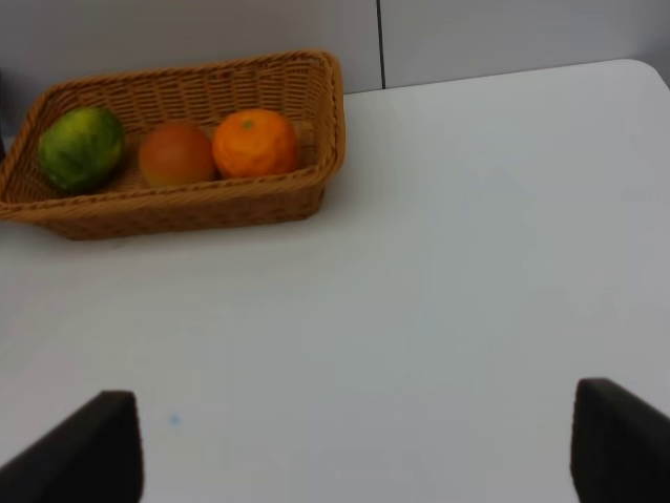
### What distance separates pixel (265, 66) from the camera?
Approximately 63.7 cm.

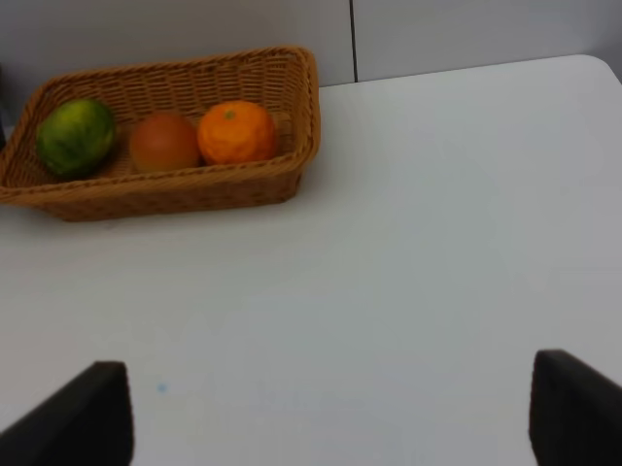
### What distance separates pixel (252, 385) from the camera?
Approximately 43.1 cm.

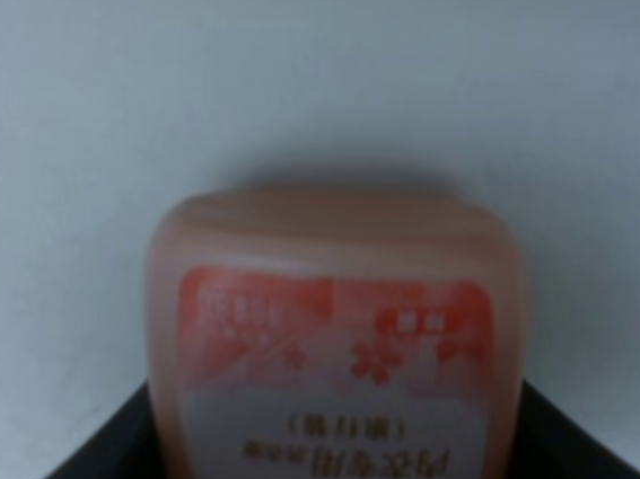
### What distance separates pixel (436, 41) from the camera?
Approximately 12.6 cm.

